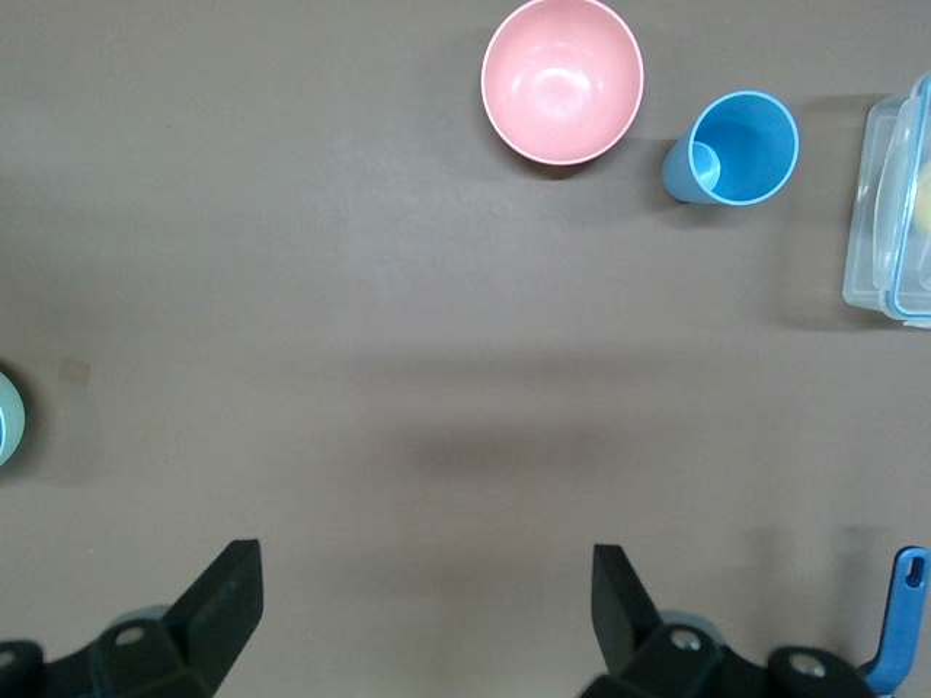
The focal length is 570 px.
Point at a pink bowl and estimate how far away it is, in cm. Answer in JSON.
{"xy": [560, 82], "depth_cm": 50.2}
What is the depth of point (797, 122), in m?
0.519
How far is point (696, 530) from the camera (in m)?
0.577
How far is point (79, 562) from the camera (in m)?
0.590
